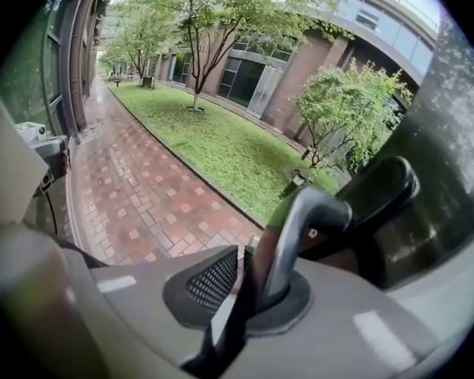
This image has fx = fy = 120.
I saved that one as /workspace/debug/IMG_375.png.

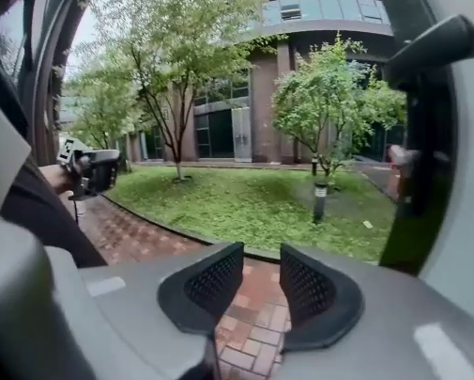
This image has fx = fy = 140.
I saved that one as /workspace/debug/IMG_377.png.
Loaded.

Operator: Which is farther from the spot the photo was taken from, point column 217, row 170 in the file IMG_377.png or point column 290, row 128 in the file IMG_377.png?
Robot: It's point column 217, row 170 in the file IMG_377.png.
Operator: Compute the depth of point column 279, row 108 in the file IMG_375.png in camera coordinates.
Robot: It's about 15.9 feet away.
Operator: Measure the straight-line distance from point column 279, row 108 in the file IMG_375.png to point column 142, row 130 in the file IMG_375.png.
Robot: It comes to 18.4 feet.
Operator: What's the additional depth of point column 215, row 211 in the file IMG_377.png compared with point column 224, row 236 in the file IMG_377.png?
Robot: 2.1 feet farther.
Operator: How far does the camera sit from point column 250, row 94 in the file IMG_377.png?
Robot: The depth is 18.6 feet.
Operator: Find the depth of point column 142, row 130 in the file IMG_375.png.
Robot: Approximately 6.4 feet.
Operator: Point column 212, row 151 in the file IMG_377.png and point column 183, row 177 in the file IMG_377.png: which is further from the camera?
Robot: Point column 212, row 151 in the file IMG_377.png.
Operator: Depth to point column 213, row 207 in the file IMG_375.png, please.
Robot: About 4.7 feet.
